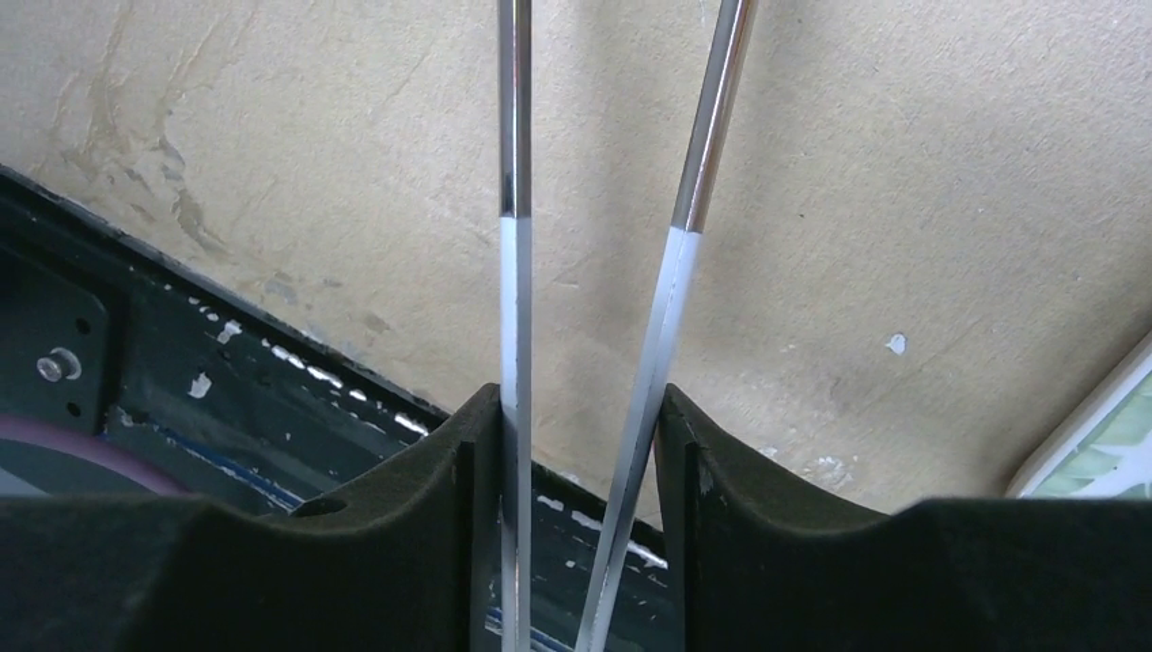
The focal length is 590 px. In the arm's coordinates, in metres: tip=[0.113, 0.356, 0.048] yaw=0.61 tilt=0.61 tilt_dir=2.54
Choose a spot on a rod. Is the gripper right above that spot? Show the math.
Rod: pixel (674, 272)
Where the gripper would land: (610, 347)
Error right in the picture ≈ 0.022 m
Error up in the picture ≈ 0.033 m
Picture right, in the arm's axes = (cos(yaw), sin(yaw)) = (cos(0.61), sin(0.61)) = (0.820, 0.573)
Picture up, in the arm's axes = (-sin(yaw), cos(yaw)) = (-0.573, 0.820)
Move = error right · picture right + error up · picture up = 0.022 · (0.820, 0.573) + 0.033 · (-0.573, 0.820) = (-0.001, 0.040) m
Target = tip + move = (0.113, 0.356) + (-0.001, 0.040) = (0.112, 0.396) m
Distance to move = √((-0.001)² + 0.040²) = 0.040 m
Lined up (within 0.02 m)? 0.040 ≥ 0.02, so no
